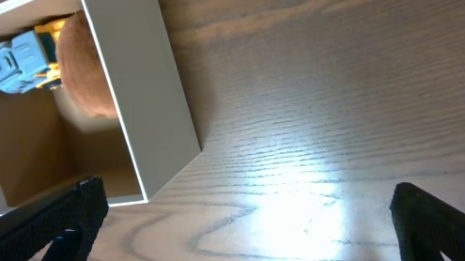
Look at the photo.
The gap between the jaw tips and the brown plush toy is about 22.3 centimetres.
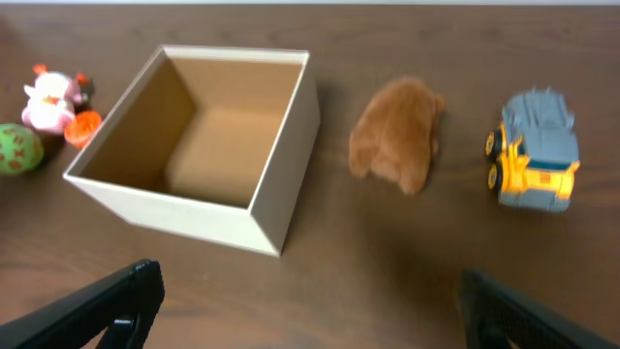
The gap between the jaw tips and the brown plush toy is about 22.1 centimetres.
